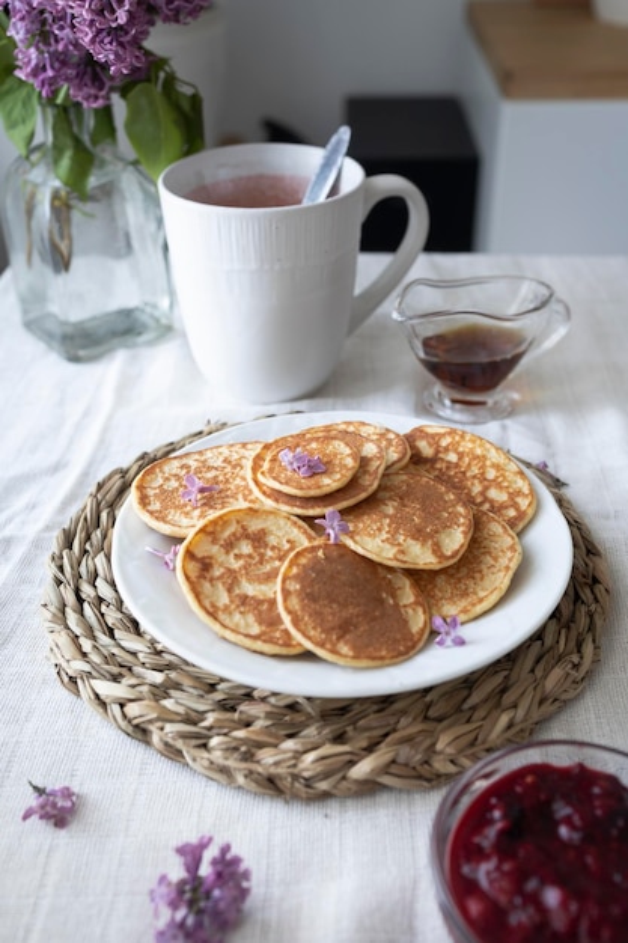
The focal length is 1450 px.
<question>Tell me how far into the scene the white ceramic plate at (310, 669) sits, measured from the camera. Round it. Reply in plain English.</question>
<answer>The white ceramic plate at (310, 669) lies at roughly 0.65m from the camera.</answer>
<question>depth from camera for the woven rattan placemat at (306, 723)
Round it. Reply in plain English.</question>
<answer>From the lens, the woven rattan placemat at (306, 723) is about 0.65m away.</answer>
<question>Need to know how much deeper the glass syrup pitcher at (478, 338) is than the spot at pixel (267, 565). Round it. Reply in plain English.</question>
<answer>The distance from the camera to the glass syrup pitcher at (478, 338) exceeds that to the spot at pixel (267, 565) by 0.22m.</answer>
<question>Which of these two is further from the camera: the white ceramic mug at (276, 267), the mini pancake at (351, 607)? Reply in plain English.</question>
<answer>Given the white ceramic mug at (276, 267) and the mini pancake at (351, 607), the farther one from the lens is the white ceramic mug.</answer>
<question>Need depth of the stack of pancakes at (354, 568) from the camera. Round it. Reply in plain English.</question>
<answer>In camera coordinates, the stack of pancakes at (354, 568) has a depth of 0.68m.</answer>
